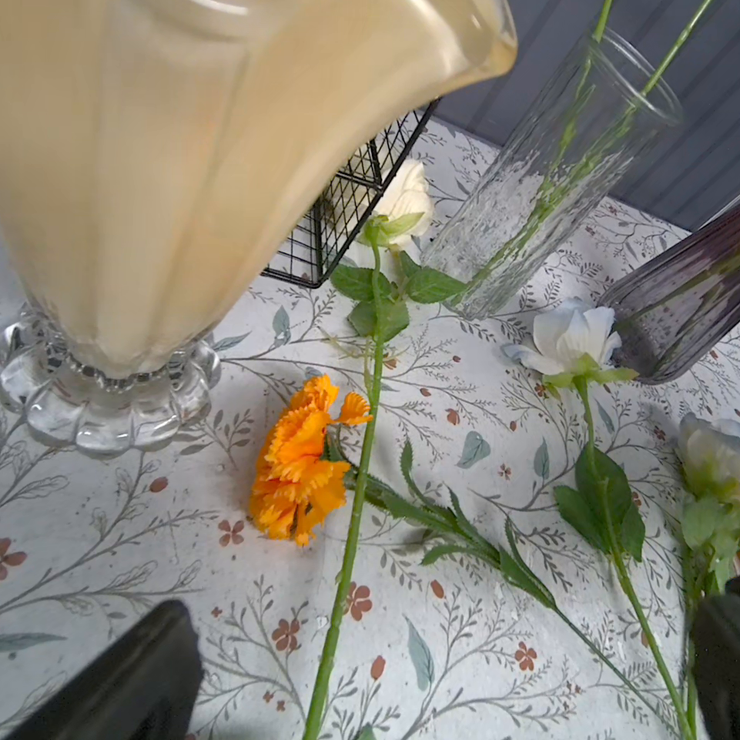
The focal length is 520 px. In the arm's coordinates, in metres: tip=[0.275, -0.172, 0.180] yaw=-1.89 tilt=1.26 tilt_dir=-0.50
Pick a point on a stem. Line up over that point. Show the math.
Stem: at (346, 566)
Going straight down, the gripper lands at: (228, 734)
Offset right in the picture ≈ 0.034 m
Offset up in the picture ≈ 0.061 m
Picture right, in the arm's axes = (cos(yaw), sin(yaw)) = (cos(-1.89), sin(-1.89)) = (-0.314, -0.949)
Picture up, in the arm's axes = (-sin(yaw), cos(yaw)) = (0.949, -0.314)
Move = offset right × picture right + offset up × picture up = 0.034 × (-0.314, -0.949) + 0.061 × (0.949, -0.314) = (0.047, -0.051) m
Target = tip + move = (0.275, -0.172) + (0.047, -0.051) = (0.322, -0.223) m
Length of the move = √(0.047² + (-0.051)²) = 0.069 m
Lined up before moving (within 0.02 m)? 0.069 ≥ 0.02, so no
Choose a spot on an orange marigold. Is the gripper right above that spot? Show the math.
Orange marigold: at (299, 482)
Going straight down, the gripper lands at: (228, 734)
Offset right in the picture ≈ -0.001 m
Offset up in the picture ≈ 0.082 m
Picture right, in the arm's axes = (cos(yaw), sin(yaw)) = (cos(-1.89), sin(-1.89)) = (-0.314, -0.949)
Picture up, in the arm's axes = (-sin(yaw), cos(yaw)) = (0.949, -0.314)
Move = offset right × picture right + offset up × picture up = -0.001 × (-0.314, -0.949) + 0.082 × (0.949, -0.314) = (0.078, -0.025) m
Target = tip + move = (0.275, -0.172) + (0.078, -0.025) = (0.353, -0.197) m
Length of the move = √(0.078² + (-0.025)²) = 0.082 m
Lined up (within 0.02 m)? 0.082 ≥ 0.02, so no
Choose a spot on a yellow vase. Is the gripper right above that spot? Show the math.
Yellow vase: at (166, 101)
Going straight down, the gripper lands at: (228, 734)
Offset right in the picture ≈ -0.075 m
Offset up in the picture ≈ 0.069 m
Picture right, in the arm's axes = (cos(yaw), sin(yaw)) = (cos(-1.89), sin(-1.89)) = (-0.314, -0.949)
Picture up, in the arm's axes = (-sin(yaw), cos(yaw)) = (0.949, -0.314)
Move = offset right × picture right + offset up × picture up = -0.075 × (-0.314, -0.949) + 0.069 × (0.949, -0.314) = (0.089, 0.050) m
Target = tip + move = (0.275, -0.172) + (0.089, 0.050) = (0.364, -0.122) m
Length of the move = √(0.089² + 0.050²) = 0.102 m
Lined up (within 0.02 m)? 0.102 ≥ 0.02, so no
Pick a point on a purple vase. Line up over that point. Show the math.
Purple vase: at (680, 303)
Going straight down, the gripper lands at: (228, 734)
Offset right in the picture ≈ 0.291 m
Offset up in the picture ≈ 0.297 m
Picture right, in the arm's axes = (cos(yaw), sin(yaw)) = (cos(-1.89), sin(-1.89)) = (-0.314, -0.949)
Picture up, in the arm's axes = (-sin(yaw), cos(yaw)) = (0.949, -0.314)
Move = offset right × picture right + offset up × picture up = 0.291 × (-0.314, -0.949) + 0.297 × (0.949, -0.314) = (0.190, -0.369) m
Target = tip + move = (0.275, -0.172) + (0.190, -0.369) = (0.465, -0.541) m
Length of the move = √(0.190² + (-0.369)²) = 0.415 m
Lined up before moving (within 0.02 m)? 0.415 ≥ 0.02, so no
